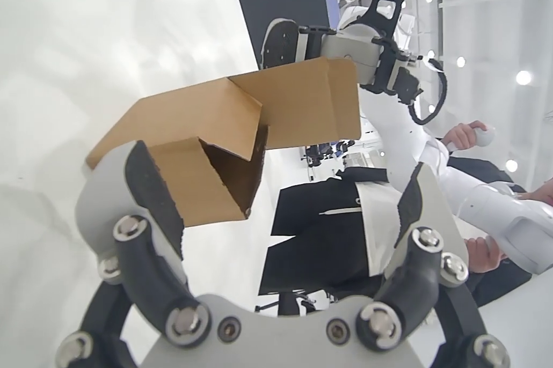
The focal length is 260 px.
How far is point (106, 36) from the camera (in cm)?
19.4
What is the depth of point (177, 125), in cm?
16.2
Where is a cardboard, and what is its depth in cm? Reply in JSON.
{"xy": [207, 135], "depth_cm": 15.1}
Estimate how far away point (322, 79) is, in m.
0.192
